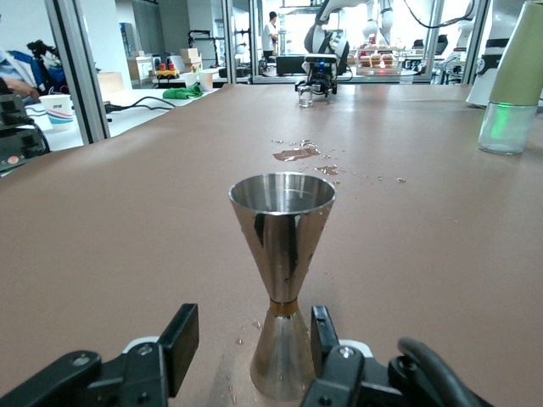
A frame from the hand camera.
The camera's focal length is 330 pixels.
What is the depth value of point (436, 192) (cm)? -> 42.9 centimeters.
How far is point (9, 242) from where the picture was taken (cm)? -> 33.4 centimeters.
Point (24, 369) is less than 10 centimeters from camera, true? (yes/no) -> No.
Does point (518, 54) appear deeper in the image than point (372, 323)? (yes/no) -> Yes.
